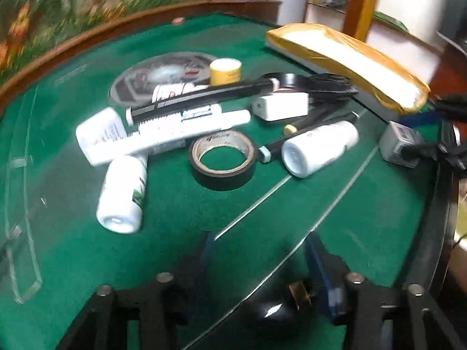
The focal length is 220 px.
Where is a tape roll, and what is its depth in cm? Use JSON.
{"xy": [217, 180], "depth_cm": 15.3}
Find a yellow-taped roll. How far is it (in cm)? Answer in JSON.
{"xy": [225, 70], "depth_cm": 22.8}
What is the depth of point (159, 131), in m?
0.147
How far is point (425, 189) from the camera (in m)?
0.185
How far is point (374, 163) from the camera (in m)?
0.200
